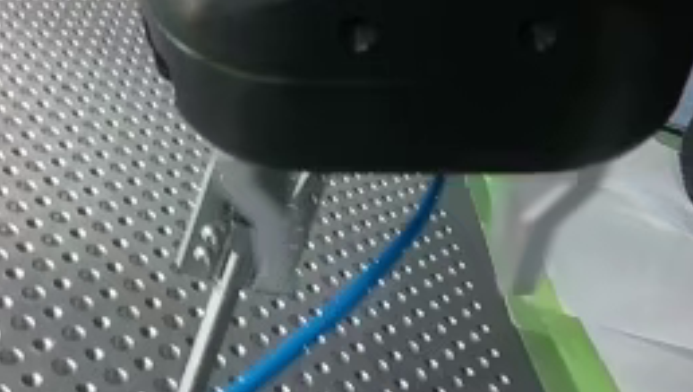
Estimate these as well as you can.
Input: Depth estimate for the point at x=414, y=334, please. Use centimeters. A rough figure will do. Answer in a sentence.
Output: The point at x=414, y=334 sits 42 cm from the camera.
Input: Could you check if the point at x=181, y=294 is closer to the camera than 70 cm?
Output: yes
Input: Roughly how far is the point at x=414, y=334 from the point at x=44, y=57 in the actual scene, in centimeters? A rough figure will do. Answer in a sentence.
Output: The actual distance between the point at x=414, y=334 and the point at x=44, y=57 is close to 31 cm.
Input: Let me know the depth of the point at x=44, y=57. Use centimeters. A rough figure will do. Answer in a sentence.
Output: Relative to the camera, the point at x=44, y=57 sits at a depth of 54 cm.
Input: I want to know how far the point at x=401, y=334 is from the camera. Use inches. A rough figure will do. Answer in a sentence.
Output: The point at x=401, y=334 is at a depth of 16 in.
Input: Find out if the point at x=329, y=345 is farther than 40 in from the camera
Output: no
